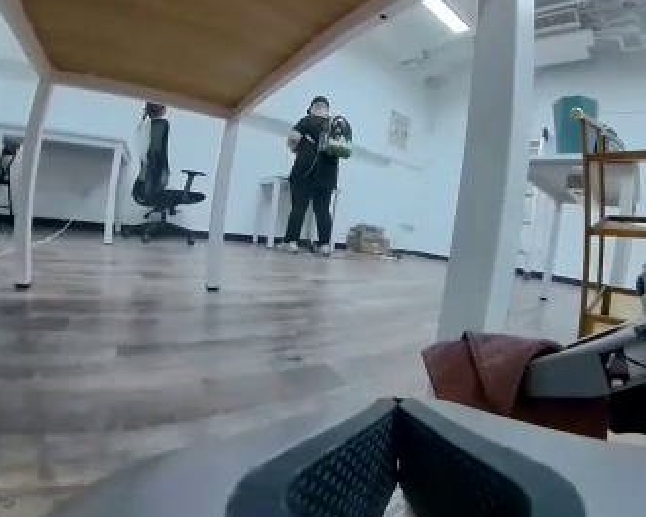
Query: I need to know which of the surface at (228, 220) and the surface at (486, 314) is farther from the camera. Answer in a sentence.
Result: Between the surface at (486, 314) and the surface at (228, 220), the one that lies farther from the camera is the surface at (228, 220).
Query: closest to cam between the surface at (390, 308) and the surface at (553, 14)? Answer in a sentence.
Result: In the depth comparison of the surface at (390, 308) and the surface at (553, 14), the closer one is the surface at (390, 308).
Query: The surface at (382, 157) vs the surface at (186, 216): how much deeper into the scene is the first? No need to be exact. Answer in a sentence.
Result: The surface at (382, 157) is farther from the camera than the surface at (186, 216) by 1.1 metres.
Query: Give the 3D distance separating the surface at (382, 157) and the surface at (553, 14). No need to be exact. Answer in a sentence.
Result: The vector from the surface at (382, 157) to the surface at (553, 14) has a length of 2.9 metres.
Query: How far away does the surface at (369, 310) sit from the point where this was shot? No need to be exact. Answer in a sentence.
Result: In camera coordinates, the surface at (369, 310) has a depth of 1.1 metres.
